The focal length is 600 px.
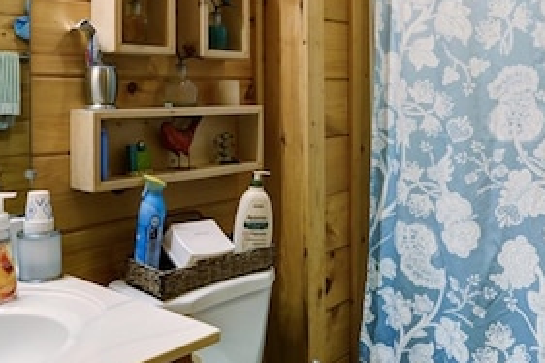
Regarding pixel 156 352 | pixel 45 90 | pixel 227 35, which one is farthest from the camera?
pixel 227 35

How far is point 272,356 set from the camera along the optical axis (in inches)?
71.6

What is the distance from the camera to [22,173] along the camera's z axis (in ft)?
4.04

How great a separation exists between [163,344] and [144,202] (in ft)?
1.55

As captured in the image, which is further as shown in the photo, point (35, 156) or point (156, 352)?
point (35, 156)

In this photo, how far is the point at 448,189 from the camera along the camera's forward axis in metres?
1.63

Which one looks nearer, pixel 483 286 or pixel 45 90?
pixel 45 90

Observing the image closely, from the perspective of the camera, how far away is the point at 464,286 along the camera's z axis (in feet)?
5.36

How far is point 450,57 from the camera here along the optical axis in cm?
159

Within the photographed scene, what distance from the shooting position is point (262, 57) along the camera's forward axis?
5.63 feet

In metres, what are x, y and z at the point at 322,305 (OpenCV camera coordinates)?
(0.14, 0.35, 1.79)

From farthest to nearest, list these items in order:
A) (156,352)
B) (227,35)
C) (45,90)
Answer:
1. (227,35)
2. (45,90)
3. (156,352)

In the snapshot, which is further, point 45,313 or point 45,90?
point 45,90

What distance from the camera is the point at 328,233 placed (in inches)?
71.2

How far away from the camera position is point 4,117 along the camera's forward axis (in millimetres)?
1190

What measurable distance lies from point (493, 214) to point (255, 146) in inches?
25.2

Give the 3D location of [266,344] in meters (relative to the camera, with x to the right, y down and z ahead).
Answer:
(-0.02, 0.47, 1.82)

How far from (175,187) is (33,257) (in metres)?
0.45

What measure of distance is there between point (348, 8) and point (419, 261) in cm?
77

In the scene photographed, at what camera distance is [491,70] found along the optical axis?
154 cm

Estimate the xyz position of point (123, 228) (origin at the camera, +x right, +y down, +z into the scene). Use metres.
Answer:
(-0.36, 0.11, 1.44)

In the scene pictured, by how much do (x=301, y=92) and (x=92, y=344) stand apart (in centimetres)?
93

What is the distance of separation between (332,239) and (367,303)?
0.69 feet
